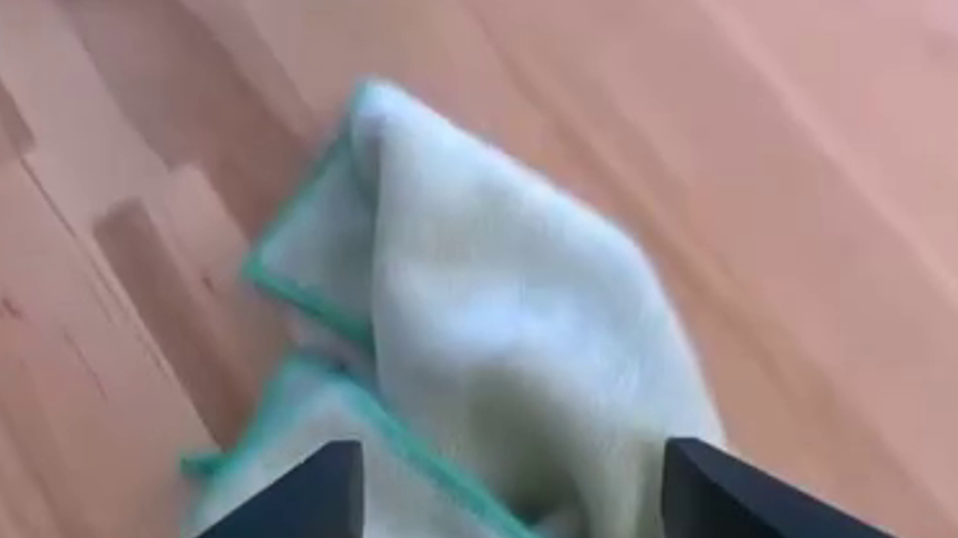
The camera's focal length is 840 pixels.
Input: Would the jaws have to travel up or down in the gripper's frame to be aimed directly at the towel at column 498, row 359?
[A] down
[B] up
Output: [A]
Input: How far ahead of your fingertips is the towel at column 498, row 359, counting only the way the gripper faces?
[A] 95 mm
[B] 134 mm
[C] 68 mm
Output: [B]
